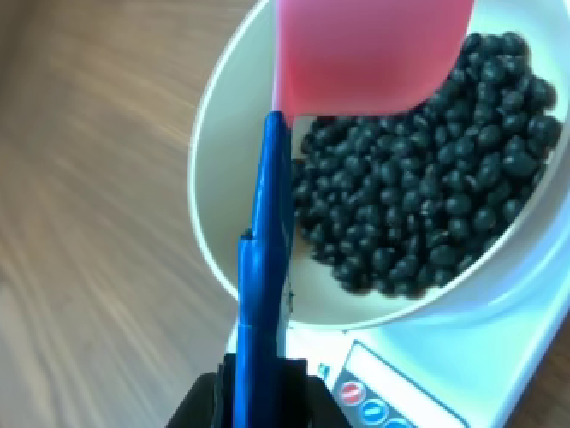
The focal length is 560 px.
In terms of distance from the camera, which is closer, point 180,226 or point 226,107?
point 226,107

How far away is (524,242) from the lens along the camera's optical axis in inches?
7.19

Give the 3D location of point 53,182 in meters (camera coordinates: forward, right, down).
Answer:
(0.596, -0.253, -0.035)

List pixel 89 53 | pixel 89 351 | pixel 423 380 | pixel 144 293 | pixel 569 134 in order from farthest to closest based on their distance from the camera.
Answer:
pixel 89 53
pixel 89 351
pixel 144 293
pixel 423 380
pixel 569 134

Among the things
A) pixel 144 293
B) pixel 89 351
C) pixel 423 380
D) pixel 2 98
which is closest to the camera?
pixel 423 380

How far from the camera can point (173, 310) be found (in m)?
0.406

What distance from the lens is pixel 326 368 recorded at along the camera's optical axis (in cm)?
28.4

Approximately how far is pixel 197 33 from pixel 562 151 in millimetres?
387

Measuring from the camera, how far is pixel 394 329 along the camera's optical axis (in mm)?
260

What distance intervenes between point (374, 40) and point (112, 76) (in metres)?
0.516

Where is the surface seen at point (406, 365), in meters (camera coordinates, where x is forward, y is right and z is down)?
(0.253, 0.054, 0.068)

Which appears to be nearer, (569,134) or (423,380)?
(569,134)

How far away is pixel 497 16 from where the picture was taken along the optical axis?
0.232 metres

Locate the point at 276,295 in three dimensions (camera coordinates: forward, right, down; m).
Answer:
(0.085, -0.001, 0.012)

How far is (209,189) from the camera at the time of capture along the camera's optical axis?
0.262m

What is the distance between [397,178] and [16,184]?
568mm

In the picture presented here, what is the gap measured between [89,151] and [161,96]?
0.119 meters

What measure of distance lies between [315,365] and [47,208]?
0.414 metres

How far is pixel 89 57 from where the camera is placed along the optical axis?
619 mm

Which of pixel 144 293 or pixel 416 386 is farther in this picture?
pixel 144 293

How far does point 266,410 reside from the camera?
77 mm

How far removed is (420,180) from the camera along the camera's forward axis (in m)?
0.233

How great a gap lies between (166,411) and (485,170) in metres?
0.277
